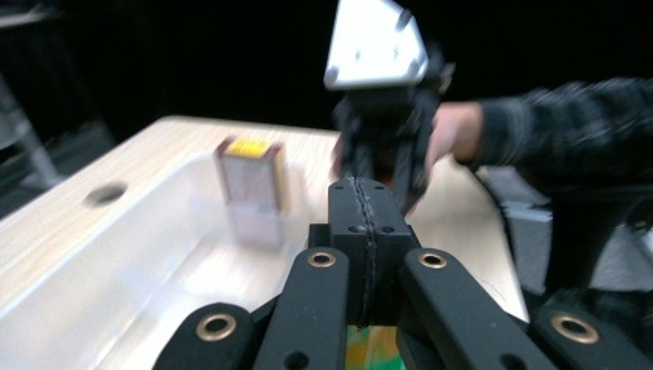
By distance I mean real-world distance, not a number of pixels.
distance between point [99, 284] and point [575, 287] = 0.599 m.
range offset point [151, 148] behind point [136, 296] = 0.263 m.
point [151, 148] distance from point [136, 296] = 0.334 m.
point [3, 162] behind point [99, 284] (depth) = 1.527 m.
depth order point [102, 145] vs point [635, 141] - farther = Point [102, 145].
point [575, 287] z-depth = 0.492 m.
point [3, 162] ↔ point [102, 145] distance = 0.464 m.
